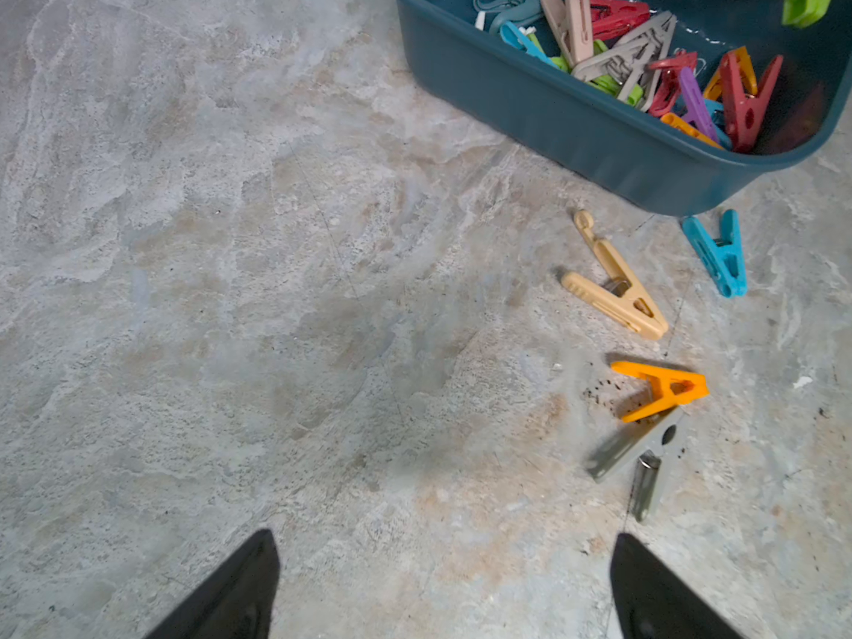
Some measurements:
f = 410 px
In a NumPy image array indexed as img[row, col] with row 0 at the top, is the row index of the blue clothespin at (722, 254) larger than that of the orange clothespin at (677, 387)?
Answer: no
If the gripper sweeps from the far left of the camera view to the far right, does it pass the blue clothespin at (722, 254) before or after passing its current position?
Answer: after
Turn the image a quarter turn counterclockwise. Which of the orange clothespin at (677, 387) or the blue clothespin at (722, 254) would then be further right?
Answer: the orange clothespin
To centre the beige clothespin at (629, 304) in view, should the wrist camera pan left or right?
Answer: right
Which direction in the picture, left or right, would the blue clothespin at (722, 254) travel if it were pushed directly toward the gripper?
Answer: left
